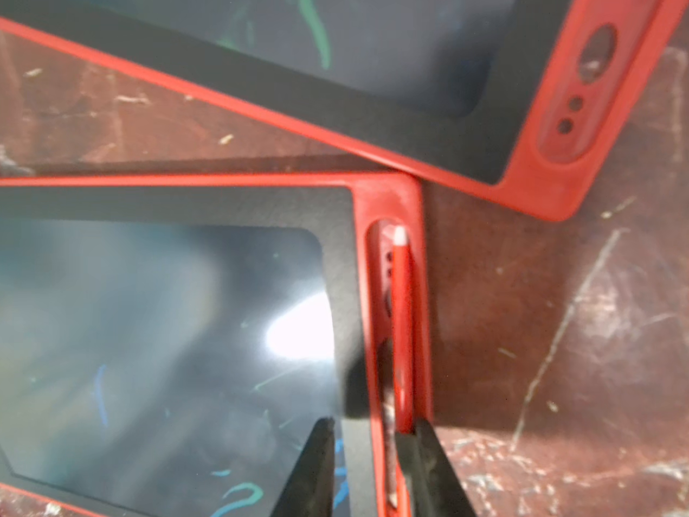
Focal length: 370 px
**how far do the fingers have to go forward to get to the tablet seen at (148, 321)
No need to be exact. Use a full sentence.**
To be level with the tablet seen at (148, 321), the gripper must still advance 0.03 metres.

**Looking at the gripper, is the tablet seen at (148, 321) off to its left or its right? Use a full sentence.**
Relative to the end effector, the tablet seen at (148, 321) falls on the left.

